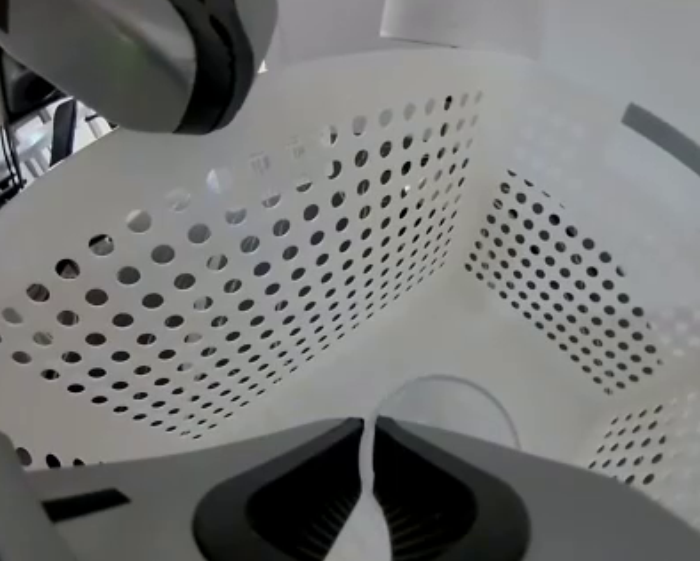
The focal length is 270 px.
Query: Any idea how far point (175,279) is from the cup at pixel (441,403), in millimeters? No need to be exact. Tell me briefly.
Result: Somewhere around 221 mm.
Query: How far is the cup at pixel (441,403) from me, looking through this camera, in millimeters? No need to be exact. Tell me briefly.
Result: Looks like 217 mm.
Query: What distance separates point (281,210) from the camera, in millimeters? No need to be exact. Tell me briefly.
Result: 117 mm from the camera.
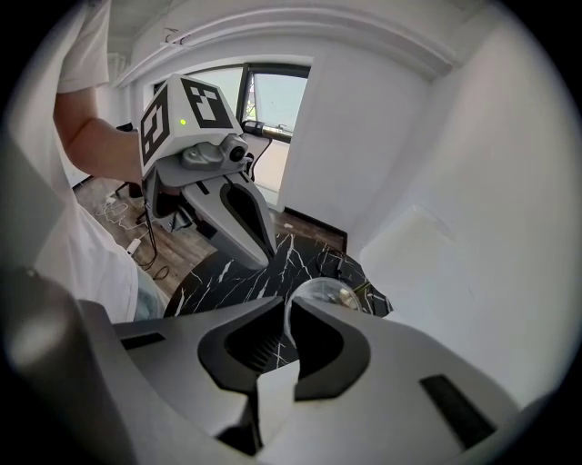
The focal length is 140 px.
Query: Any idea how far the table at pixel (236,273) is from point (309,113), in millimeters? No need to be exact. Tell me briefly.
Result: Somewhere around 1557 mm.
Query: How far is the table at pixel (236,273) from me, looking through this camera, in millimeters? No need to be exact. Tell me briefly.
Result: Looks like 437 mm.
Query: What distance separates point (387,181) from the camera, in millimeters? No need to be exact. Tell me briefly.
Result: 1173 mm from the camera.
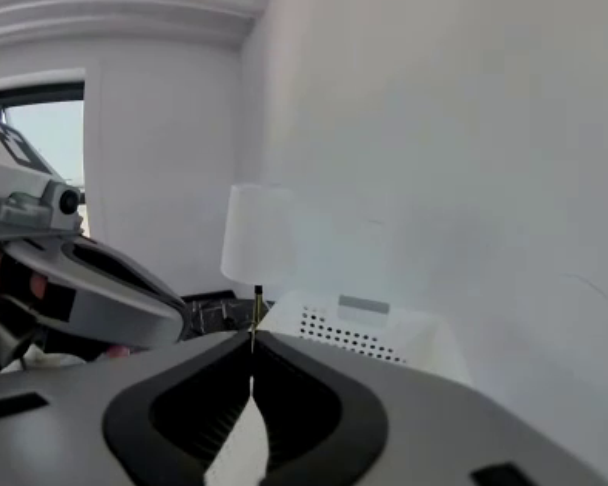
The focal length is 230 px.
Query: Any idea how far the basket at pixel (368,326) is from point (351,148), in millimeters? No need to be exact. Tell me briefly.
Result: Somewhere around 473 mm.
Query: How far is the basket at pixel (368,326) from me, looking through this camera, in millimeters? No need to be exact. Tell me briefly.
Result: Looks like 385 mm.
Query: What distance separates point (198,128) from the camera, in millimeters? No need to be exact. Tell me briefly.
Result: 1403 mm from the camera.
